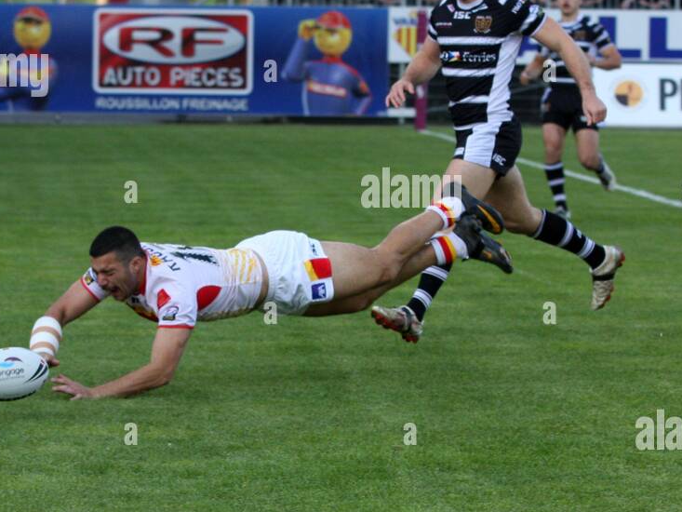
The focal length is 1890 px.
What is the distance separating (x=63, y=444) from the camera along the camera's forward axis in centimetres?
778

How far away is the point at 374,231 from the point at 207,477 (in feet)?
29.8

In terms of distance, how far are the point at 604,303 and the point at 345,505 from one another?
202 inches

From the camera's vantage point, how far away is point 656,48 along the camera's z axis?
107ft

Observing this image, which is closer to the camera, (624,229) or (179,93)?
(624,229)

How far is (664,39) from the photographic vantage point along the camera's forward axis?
32.7 metres

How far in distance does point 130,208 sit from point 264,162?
20.8ft

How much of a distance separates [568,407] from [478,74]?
116 inches

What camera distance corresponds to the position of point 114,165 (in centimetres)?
2348

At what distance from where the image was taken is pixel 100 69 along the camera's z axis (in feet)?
106

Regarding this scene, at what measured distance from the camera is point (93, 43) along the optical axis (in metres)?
32.3

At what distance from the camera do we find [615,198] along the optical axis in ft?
65.0

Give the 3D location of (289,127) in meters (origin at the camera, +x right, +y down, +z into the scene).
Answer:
(-0.87, -2.19, 32.19)

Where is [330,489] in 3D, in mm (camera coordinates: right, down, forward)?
(-38, 865, 7023)

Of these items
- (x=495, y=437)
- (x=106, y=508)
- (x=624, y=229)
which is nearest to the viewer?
(x=106, y=508)

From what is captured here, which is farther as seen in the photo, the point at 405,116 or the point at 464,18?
the point at 405,116

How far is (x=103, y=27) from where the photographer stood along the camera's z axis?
32322mm

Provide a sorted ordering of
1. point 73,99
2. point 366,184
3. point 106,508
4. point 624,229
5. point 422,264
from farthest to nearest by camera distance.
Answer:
point 73,99 > point 366,184 > point 624,229 > point 422,264 > point 106,508

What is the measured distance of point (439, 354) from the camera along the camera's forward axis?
401 inches

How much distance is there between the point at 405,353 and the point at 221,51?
895 inches

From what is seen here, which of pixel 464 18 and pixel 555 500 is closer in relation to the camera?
pixel 555 500

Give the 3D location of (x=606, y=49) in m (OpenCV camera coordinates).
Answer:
(2.55, -1.98, 18.09)

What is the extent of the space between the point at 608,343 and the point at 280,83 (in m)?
22.6
